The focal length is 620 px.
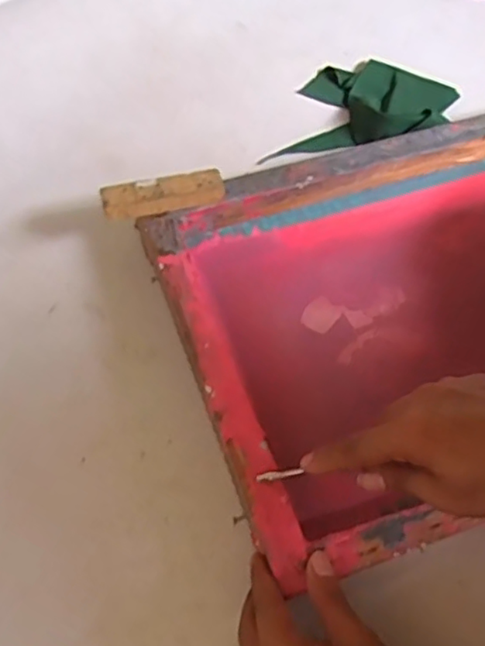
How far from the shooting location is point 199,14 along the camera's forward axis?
0.73 metres

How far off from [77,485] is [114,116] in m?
0.39

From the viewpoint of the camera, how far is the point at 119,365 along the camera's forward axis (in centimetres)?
53.0

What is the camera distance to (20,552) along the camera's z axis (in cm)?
45.4

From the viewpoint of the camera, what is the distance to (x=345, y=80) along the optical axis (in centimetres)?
68.6

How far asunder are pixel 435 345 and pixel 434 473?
20.9cm

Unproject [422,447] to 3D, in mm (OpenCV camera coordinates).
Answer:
(104, 72, 357)

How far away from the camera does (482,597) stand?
468 mm

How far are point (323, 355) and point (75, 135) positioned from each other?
346 millimetres

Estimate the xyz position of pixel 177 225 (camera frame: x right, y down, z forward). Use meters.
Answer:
(-0.059, -0.086, 0.553)

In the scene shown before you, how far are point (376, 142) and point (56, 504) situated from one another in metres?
0.43

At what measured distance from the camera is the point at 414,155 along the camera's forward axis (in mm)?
601

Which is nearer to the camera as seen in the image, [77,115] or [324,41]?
[77,115]

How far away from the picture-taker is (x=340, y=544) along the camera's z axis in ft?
1.39

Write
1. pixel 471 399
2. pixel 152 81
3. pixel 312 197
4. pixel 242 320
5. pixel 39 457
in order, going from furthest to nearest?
1. pixel 152 81
2. pixel 312 197
3. pixel 242 320
4. pixel 39 457
5. pixel 471 399

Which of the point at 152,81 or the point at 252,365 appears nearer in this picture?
the point at 252,365

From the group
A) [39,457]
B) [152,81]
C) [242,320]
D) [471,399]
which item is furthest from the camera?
[152,81]

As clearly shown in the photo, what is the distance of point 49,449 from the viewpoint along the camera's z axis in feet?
1.62

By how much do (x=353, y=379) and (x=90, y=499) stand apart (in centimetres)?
23.8

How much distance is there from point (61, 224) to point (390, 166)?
1.045ft

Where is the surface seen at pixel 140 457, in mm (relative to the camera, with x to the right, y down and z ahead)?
(-84, 111, 498)

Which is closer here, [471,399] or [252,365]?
[471,399]

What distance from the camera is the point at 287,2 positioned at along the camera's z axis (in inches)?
29.66
